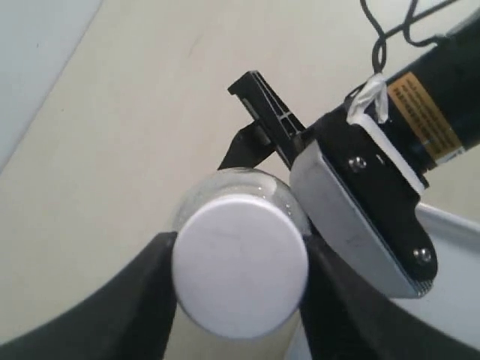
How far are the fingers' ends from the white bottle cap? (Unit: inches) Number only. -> 0.9
